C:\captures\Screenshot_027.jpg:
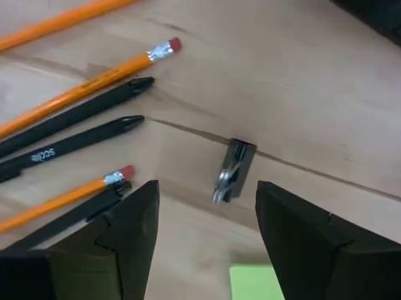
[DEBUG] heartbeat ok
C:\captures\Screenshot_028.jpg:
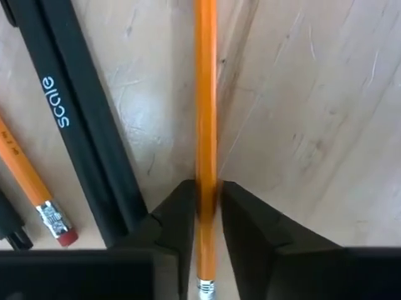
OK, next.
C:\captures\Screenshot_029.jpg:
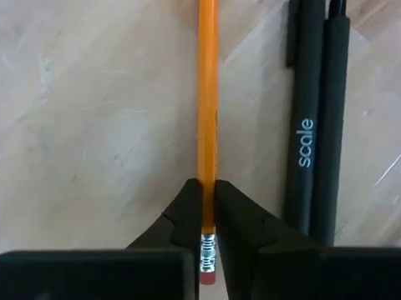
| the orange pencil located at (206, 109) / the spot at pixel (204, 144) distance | 1.2 centimeters |
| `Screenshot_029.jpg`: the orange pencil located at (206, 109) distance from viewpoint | 9.0 centimeters |
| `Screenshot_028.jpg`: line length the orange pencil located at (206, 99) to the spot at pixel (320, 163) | 5.1 centimeters |
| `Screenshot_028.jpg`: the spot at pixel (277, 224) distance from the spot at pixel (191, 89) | 5.6 centimeters |
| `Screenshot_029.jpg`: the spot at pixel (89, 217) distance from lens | 8.9 centimeters |
